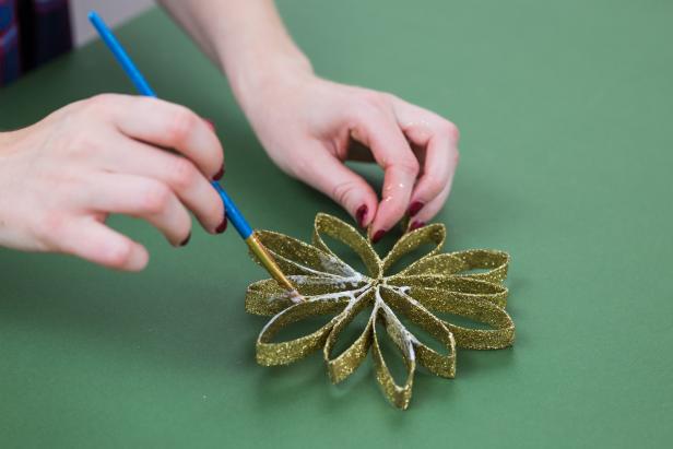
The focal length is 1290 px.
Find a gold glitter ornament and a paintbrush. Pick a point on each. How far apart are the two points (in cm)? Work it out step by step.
Gold glitter ornament: at (384, 303), depth ≈ 64.0 cm
Paintbrush: at (220, 190), depth ≈ 63.0 cm
Gap in the image plane ≈ 9.8 cm
Depth gap = 64.0 - 63.0 = 1.0 cm
Total distance = √(gap in the image plane² + depth gap²) = √(9.8² + 1.0²) = 9.9 cm
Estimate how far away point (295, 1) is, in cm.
95.1
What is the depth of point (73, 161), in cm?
59.1
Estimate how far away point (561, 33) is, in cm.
91.8
